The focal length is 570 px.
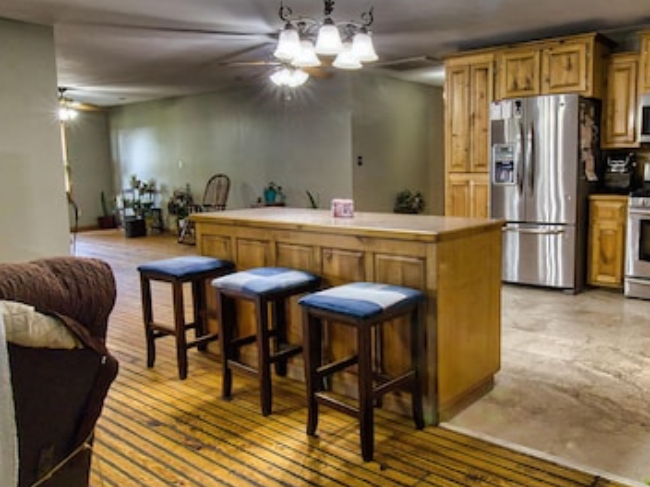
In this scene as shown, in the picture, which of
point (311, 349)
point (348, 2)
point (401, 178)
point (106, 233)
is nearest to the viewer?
point (311, 349)

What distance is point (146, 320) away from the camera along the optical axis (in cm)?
372

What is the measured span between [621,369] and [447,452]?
147 centimetres

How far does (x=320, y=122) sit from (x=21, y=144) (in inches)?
157

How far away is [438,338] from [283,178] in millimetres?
6481

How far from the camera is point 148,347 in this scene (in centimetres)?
374

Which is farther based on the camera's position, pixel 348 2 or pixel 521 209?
pixel 521 209

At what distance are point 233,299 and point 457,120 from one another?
3.46 meters

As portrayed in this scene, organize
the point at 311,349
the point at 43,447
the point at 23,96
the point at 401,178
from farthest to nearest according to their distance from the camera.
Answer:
1. the point at 401,178
2. the point at 23,96
3. the point at 311,349
4. the point at 43,447

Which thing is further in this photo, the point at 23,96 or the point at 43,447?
the point at 23,96

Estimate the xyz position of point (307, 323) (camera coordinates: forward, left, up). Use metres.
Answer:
(2.55, 0.07, -0.35)

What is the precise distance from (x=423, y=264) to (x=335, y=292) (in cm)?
43

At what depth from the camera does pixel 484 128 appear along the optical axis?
18.5ft

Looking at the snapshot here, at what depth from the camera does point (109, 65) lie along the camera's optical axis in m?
7.24

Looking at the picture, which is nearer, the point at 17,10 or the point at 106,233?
the point at 17,10

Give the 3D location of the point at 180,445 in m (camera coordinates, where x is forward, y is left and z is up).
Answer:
(2.67, 0.63, -0.90)

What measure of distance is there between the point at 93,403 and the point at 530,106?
15.6 feet

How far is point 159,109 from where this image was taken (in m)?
10.9

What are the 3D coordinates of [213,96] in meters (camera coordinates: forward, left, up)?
(9.81, 1.82, 2.47)

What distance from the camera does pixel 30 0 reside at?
14.6 ft

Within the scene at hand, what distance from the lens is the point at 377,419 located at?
2796mm

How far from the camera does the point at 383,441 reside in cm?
256

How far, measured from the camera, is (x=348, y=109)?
25.3 feet
